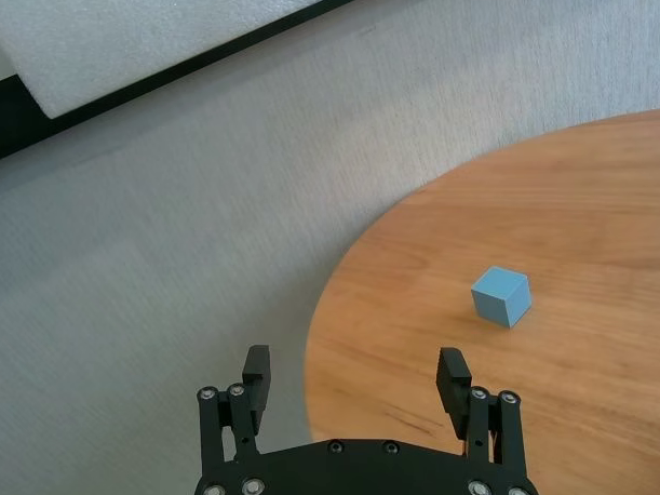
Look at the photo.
Prompt: If I'm looking through this camera, how far away is point (251, 432)? A rough figure will do.
Response: ~5 inches

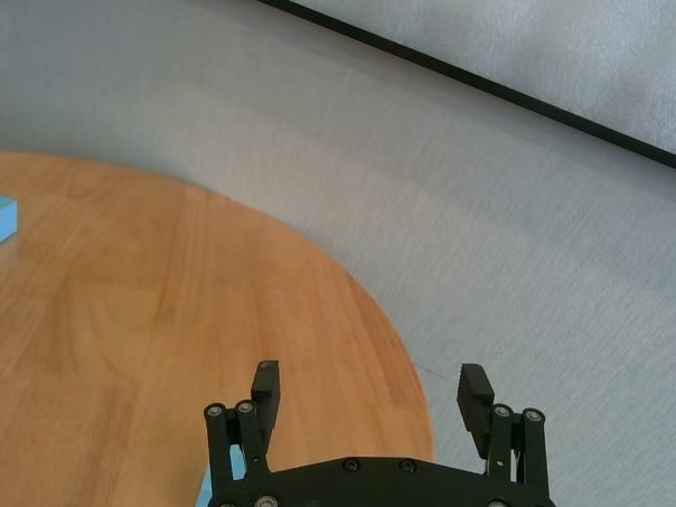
Prompt: If I'm looking through this camera, how far away is point (1, 174)? A rough figure will do.
Response: ~18 inches

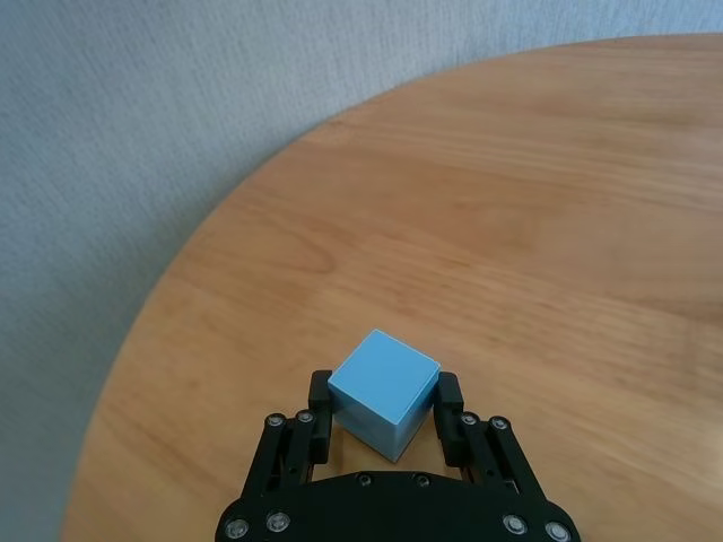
Prompt: If I'm looking through this camera, how far away is point (105, 186)? A rough figure will do.
Response: ~12 inches

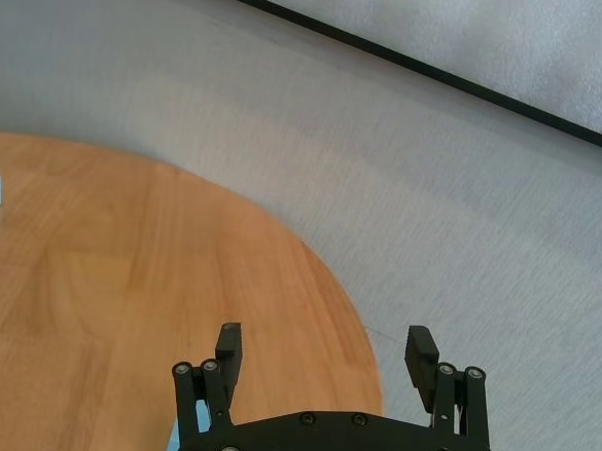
Prompt: If I'm looking through this camera, how far away is point (594, 3)? A rough figure will do.
Response: ~15 inches

